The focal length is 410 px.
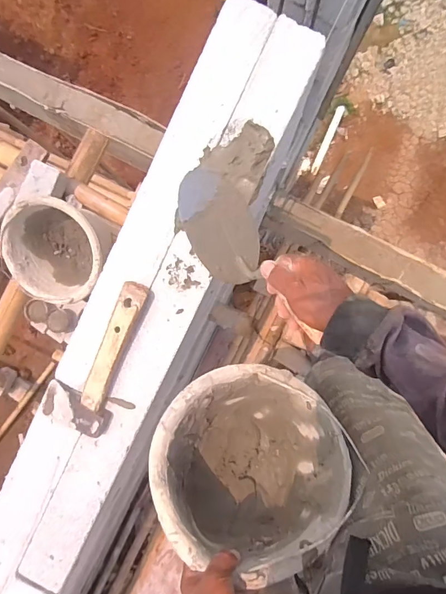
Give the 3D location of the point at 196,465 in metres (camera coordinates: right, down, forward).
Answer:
(-0.040, 0.256, 0.622)

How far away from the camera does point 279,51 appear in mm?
552

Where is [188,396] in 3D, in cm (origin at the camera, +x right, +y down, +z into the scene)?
(-4.6, 13.4, 55.2)

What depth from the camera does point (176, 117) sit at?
573 mm

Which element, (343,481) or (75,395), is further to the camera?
(75,395)

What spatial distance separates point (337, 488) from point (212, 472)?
19.6 centimetres

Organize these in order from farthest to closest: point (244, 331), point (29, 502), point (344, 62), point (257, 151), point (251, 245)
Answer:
point (344, 62)
point (244, 331)
point (29, 502)
point (257, 151)
point (251, 245)

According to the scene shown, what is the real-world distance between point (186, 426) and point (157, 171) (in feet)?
1.170

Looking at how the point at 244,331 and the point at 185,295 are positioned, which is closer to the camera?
the point at 185,295

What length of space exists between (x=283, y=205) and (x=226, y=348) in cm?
76.5

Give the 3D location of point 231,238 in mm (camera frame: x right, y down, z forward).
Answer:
(10, -71, 495)

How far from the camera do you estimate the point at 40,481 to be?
63.0 cm

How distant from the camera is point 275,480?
64.8 centimetres

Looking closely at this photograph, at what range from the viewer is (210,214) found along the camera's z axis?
0.480 meters

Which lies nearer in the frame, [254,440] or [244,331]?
[254,440]

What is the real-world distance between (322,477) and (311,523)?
5.8 cm

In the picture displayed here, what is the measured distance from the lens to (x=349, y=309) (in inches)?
15.30

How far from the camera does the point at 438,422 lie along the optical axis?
1.148 ft

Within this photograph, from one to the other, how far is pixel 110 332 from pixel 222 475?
29.0 centimetres

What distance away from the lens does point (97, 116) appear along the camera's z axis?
5.690ft

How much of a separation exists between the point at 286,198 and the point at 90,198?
885mm

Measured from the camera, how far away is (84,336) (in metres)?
0.605

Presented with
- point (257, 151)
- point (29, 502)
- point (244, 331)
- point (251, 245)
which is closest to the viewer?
point (251, 245)
